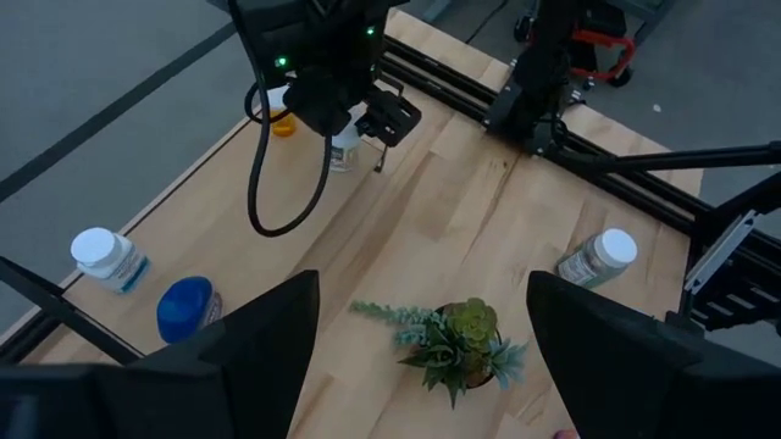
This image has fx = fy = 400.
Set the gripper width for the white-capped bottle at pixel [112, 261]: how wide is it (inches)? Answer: The white-capped bottle at pixel [112, 261]: about 1.9 in.
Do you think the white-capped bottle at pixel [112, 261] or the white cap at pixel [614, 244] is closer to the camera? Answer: The white-capped bottle.
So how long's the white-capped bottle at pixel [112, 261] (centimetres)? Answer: I'd guess 8.2 cm.
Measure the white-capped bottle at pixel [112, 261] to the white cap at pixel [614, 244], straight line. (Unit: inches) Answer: roughly 23.4 in
